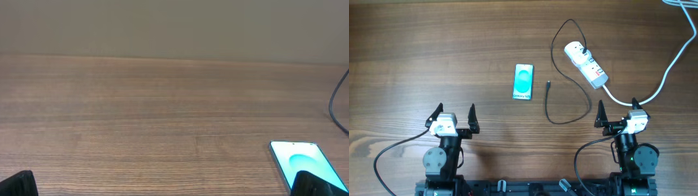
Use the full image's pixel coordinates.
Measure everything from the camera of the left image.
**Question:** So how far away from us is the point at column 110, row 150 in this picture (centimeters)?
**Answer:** 35.4 cm

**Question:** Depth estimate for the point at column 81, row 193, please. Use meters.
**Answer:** 0.292 m

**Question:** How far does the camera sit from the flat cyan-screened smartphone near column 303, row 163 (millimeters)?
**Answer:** 353 mm

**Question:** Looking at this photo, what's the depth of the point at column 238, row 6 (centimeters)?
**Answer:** 58.6 cm

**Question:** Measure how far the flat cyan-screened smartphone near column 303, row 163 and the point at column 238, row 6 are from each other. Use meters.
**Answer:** 0.374 m

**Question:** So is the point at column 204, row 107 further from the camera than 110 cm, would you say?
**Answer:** no

